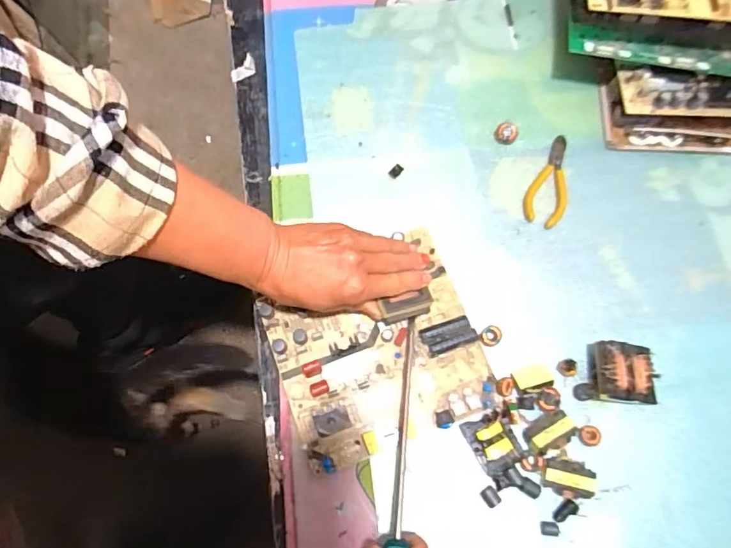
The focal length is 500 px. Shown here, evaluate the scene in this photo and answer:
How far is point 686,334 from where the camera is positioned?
466 mm

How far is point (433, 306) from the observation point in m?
0.473

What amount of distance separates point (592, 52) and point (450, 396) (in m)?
0.365

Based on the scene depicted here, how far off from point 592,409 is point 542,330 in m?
0.080

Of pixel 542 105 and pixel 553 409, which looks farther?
pixel 542 105

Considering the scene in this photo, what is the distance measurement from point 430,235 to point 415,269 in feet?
0.191

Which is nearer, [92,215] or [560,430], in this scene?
[92,215]

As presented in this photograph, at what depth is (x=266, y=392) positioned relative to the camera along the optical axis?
1.515 feet

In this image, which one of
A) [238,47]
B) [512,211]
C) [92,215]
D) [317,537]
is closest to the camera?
[92,215]

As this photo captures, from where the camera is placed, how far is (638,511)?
16.21 inches

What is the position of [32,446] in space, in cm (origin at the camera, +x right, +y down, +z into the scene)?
(-44.6, 23.1, 67.0)

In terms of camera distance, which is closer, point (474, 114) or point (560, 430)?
point (560, 430)

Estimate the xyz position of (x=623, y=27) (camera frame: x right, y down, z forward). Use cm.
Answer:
(26.3, -25.2, 51.0)

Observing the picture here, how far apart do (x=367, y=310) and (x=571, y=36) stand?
1.137 feet

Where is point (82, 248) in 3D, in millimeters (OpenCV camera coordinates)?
(-170, -16, 300)

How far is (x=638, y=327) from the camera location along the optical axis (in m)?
0.468

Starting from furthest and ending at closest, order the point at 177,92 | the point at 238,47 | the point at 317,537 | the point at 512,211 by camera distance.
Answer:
the point at 177,92, the point at 238,47, the point at 512,211, the point at 317,537

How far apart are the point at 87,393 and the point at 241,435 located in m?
0.229

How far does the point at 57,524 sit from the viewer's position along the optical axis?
64.5 centimetres

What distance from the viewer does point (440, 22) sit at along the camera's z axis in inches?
22.75

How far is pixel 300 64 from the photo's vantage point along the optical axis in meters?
0.557

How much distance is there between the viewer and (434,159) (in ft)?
1.714

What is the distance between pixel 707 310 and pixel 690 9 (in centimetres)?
27.7
